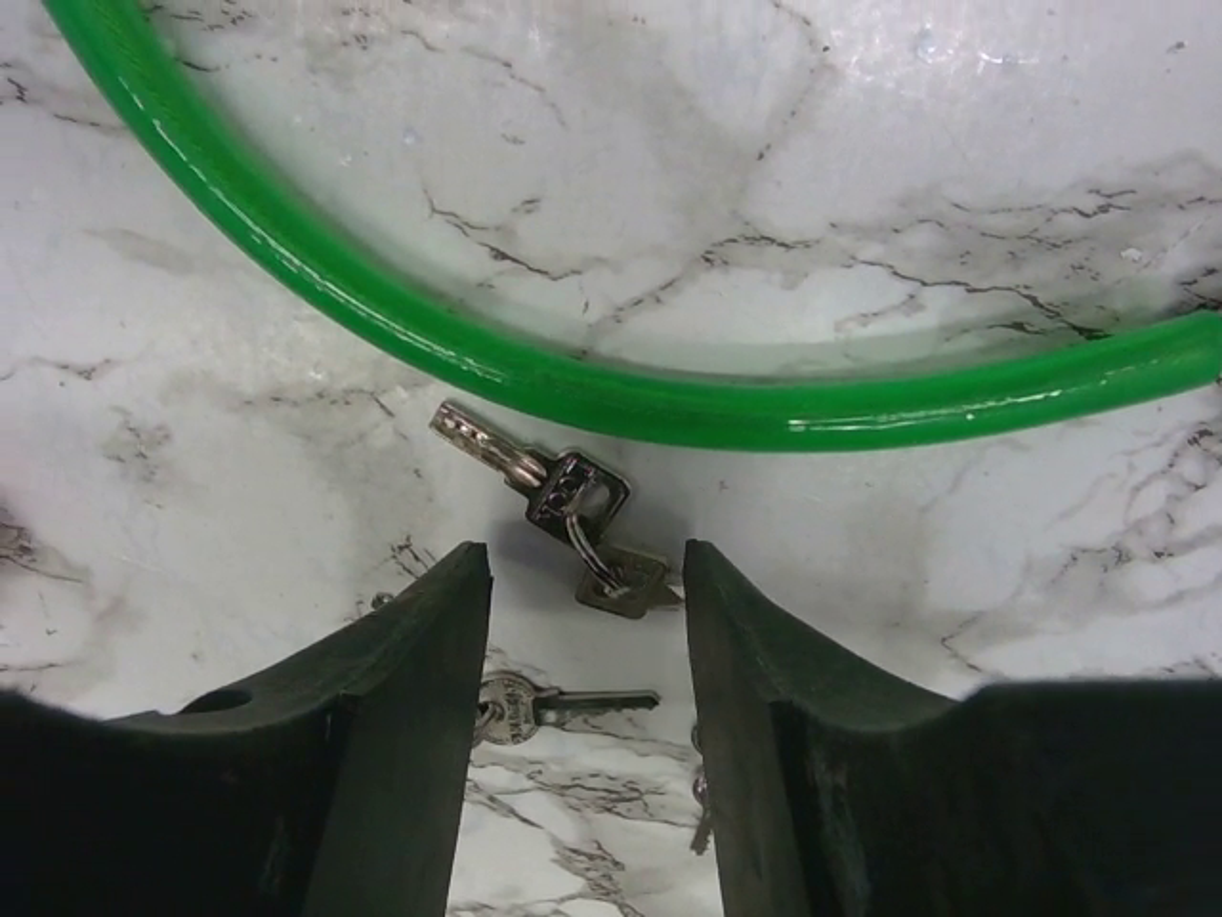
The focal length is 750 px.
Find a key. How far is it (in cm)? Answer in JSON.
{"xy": [566, 482], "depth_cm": 15.0}
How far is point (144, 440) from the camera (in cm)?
15.3
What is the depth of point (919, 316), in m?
0.135
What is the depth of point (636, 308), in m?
0.137
